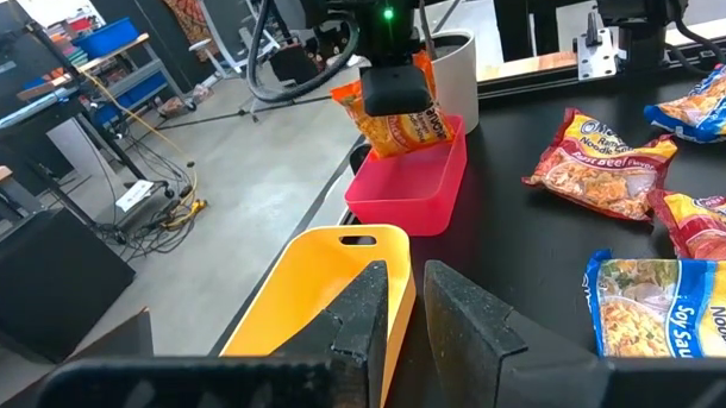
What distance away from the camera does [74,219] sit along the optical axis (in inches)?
80.31

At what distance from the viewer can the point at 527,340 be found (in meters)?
0.061

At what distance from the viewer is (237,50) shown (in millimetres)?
3400

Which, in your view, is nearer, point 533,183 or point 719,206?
point 719,206

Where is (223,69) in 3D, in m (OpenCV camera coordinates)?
(-1.288, -1.240, 3.584)

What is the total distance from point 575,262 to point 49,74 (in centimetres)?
314.3

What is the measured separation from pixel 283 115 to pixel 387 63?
331.0 centimetres

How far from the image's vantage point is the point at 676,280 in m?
0.275

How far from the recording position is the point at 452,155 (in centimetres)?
49.2

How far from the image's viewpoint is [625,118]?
0.499 m

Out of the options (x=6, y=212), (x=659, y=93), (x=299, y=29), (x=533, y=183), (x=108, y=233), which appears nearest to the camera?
(x=299, y=29)

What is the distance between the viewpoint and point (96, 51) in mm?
3684

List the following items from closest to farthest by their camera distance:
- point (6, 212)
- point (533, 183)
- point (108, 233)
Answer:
point (533, 183) → point (6, 212) → point (108, 233)

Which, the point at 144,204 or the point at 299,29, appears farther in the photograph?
the point at 144,204

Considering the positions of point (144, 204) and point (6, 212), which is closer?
point (6, 212)

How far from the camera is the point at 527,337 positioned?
2.47 inches

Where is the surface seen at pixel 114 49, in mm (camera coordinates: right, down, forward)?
(-2417, -1508, 3792)

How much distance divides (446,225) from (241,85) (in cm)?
497.9

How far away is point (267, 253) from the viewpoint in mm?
2030

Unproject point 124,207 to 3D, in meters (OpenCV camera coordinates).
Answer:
(-1.746, 0.027, 2.839)

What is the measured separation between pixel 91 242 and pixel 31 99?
110.4 cm

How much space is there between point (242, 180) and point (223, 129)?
4.249 feet

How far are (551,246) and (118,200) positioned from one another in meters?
3.317
